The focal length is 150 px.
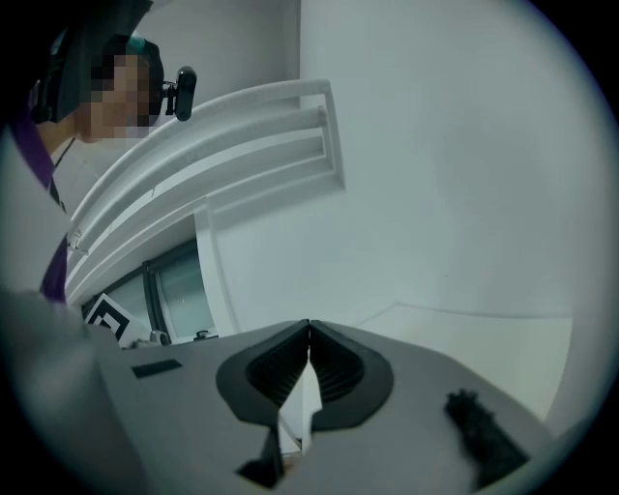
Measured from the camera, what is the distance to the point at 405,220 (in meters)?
0.546

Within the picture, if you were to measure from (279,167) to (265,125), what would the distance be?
1.059 feet

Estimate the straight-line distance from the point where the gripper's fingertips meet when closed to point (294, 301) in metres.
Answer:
0.712

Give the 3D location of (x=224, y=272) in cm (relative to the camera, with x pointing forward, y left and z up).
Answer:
(79.1, 51.2, -15.1)

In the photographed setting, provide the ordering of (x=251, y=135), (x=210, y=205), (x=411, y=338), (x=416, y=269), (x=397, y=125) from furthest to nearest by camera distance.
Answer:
(x=210, y=205)
(x=251, y=135)
(x=416, y=269)
(x=411, y=338)
(x=397, y=125)

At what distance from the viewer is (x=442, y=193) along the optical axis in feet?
1.130

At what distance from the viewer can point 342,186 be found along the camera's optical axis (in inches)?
38.07

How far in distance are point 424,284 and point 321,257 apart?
0.538 m

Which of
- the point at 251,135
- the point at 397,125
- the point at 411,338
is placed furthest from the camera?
the point at 251,135

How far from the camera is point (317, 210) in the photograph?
91.0 centimetres

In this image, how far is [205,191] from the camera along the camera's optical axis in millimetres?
931

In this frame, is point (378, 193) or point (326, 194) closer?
point (378, 193)

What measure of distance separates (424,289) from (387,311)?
28.7 cm

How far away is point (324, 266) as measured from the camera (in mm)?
824

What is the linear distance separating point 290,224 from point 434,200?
0.724m

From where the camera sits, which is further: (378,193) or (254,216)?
(254,216)

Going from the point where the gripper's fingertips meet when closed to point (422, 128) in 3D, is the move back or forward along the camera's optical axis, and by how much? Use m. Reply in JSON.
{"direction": "forward", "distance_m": 0.200}

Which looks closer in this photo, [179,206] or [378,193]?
[378,193]

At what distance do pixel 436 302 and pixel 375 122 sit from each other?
791 mm

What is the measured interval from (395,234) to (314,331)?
2.251 ft

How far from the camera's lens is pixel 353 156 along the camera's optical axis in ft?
2.339

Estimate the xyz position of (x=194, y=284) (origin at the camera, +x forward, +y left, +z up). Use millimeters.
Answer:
(1018, 972, -318)

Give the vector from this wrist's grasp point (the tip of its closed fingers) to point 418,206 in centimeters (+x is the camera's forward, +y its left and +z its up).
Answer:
(35.0, -40.1, 20.2)

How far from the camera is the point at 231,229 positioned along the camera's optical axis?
85.7 centimetres

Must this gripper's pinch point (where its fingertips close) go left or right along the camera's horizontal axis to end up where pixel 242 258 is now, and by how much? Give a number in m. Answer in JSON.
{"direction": "left", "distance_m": 0.398}

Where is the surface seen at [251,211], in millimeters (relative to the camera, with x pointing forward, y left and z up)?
(893, 381, 230)

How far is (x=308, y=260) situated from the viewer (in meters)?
0.828
